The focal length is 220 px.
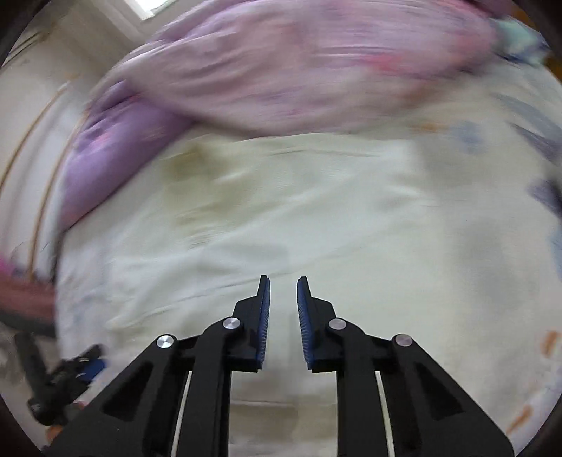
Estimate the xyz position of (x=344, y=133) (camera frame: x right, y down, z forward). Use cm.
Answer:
(8.2, -12.5, 25.6)

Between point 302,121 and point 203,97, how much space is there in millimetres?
180

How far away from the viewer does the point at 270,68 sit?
0.856 ft

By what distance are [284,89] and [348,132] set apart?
0.112m

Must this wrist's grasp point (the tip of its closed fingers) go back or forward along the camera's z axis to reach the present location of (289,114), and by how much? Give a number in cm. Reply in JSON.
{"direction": "forward", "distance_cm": 14.2}

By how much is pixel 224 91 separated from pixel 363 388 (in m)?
0.379

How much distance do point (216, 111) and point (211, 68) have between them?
0.272ft

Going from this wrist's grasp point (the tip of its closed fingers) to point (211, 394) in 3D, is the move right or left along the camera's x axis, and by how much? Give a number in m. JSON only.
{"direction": "left", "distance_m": 0.021}

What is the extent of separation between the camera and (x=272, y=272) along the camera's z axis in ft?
0.701

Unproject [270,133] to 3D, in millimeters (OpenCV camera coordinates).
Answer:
(-14, -134, 284)

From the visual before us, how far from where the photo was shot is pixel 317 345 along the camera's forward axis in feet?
0.239

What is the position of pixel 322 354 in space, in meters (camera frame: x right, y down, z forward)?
(0.015, 0.045, 0.068)

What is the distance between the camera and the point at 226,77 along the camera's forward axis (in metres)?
0.279

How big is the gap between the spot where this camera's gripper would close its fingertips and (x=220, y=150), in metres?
0.234

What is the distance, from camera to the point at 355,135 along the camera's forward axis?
25.3 cm

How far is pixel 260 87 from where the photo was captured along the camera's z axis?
275mm

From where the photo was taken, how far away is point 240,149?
11.09 inches

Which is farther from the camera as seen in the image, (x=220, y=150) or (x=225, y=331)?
(x=220, y=150)

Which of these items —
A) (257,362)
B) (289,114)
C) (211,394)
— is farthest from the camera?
(289,114)

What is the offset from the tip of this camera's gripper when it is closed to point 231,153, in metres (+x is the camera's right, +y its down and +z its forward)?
(-0.070, -0.142, 0.153)

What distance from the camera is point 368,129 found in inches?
9.84

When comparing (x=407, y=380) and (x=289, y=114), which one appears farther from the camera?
(x=289, y=114)

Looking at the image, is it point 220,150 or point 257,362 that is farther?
point 220,150

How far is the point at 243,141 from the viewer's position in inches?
11.31

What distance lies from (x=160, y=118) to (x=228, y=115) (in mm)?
163

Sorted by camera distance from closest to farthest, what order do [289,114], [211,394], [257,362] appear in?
[211,394], [257,362], [289,114]
